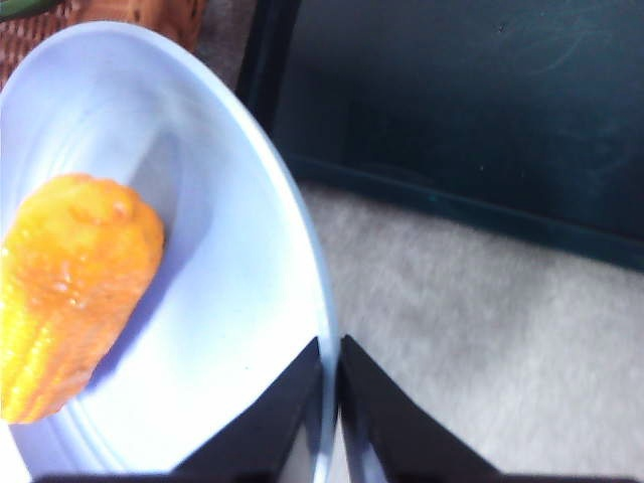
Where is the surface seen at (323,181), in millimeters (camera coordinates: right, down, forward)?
(-3, -31, 236)

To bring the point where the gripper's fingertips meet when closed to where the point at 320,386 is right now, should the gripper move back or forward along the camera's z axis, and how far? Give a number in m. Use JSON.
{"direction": "back", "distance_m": 0.022}

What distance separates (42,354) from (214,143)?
0.305 feet

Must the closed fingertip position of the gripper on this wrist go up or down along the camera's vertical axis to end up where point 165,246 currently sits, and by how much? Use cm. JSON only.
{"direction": "up", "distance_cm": 2.8}

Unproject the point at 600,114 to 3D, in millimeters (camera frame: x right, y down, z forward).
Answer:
(103, -48, 175)

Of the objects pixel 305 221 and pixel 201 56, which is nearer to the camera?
pixel 305 221

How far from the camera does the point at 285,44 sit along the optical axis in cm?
25.1

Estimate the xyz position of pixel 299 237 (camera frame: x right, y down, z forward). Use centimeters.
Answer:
(-0.7, 0.0, 9.6)

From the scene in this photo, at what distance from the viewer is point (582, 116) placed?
178 mm

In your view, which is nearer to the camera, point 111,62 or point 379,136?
point 111,62

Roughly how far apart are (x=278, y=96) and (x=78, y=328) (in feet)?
0.519

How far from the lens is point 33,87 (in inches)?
6.03

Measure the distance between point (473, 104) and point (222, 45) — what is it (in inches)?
6.41

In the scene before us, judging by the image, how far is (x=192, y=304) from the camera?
6.12 inches

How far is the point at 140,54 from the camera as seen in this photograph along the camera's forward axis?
0.422 feet

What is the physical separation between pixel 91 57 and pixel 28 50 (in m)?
0.252

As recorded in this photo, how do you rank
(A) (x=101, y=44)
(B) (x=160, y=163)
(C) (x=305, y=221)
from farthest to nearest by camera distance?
(B) (x=160, y=163), (A) (x=101, y=44), (C) (x=305, y=221)

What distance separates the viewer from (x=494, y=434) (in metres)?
0.191

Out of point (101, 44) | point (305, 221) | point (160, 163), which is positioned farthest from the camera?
point (160, 163)

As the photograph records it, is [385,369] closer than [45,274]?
No

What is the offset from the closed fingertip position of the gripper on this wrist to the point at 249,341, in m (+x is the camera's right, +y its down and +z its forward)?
(-0.026, 0.002, 0.019)

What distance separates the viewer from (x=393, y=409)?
82 millimetres

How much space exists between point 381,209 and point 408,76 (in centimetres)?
6.4

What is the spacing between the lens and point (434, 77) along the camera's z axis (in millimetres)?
208

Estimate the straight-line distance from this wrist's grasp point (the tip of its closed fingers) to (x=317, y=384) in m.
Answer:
0.026

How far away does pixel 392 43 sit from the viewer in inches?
8.64

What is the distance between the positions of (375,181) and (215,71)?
0.134m
